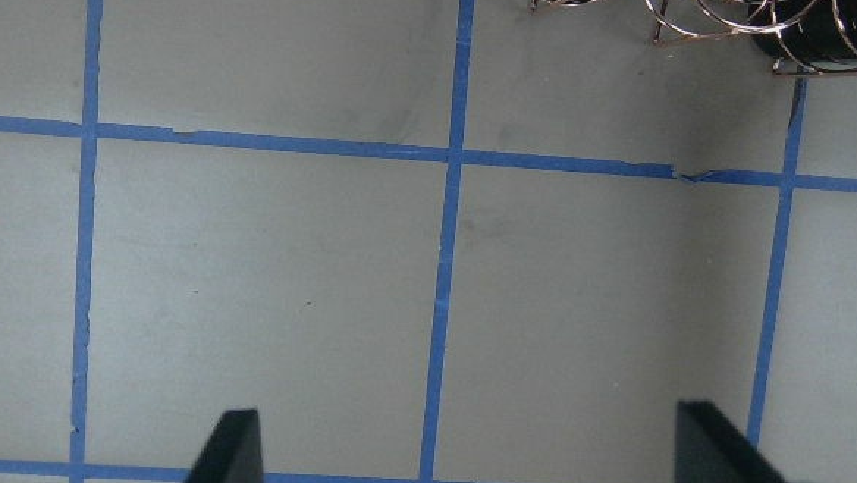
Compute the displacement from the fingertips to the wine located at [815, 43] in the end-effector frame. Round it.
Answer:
0.22 m to the right / 0.11 m up / 0.24 m forward
